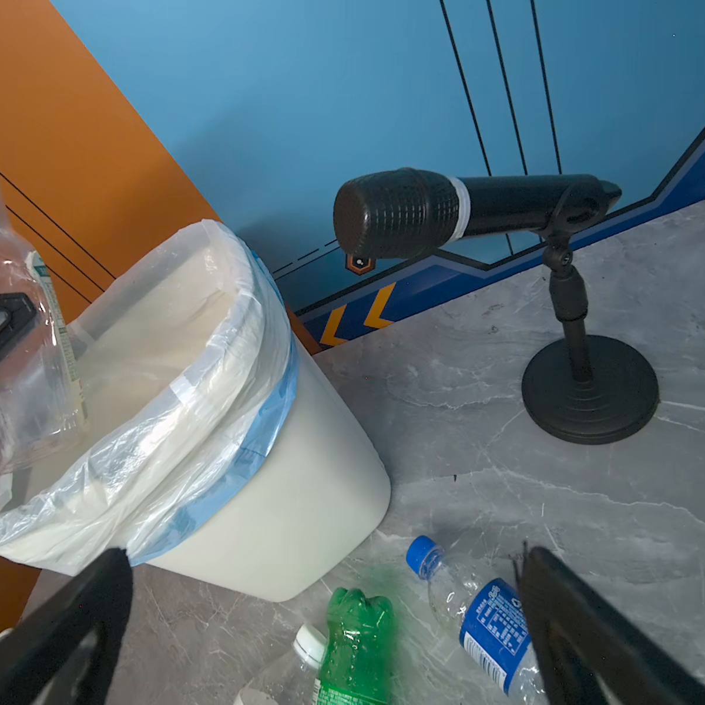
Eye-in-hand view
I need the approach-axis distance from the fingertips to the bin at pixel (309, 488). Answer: 186 mm.
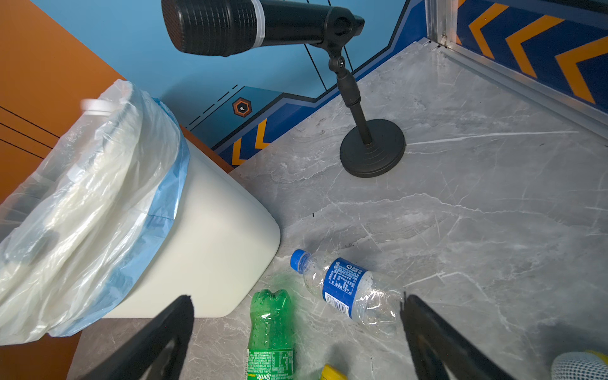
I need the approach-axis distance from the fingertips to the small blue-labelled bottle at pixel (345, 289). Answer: 111 mm.
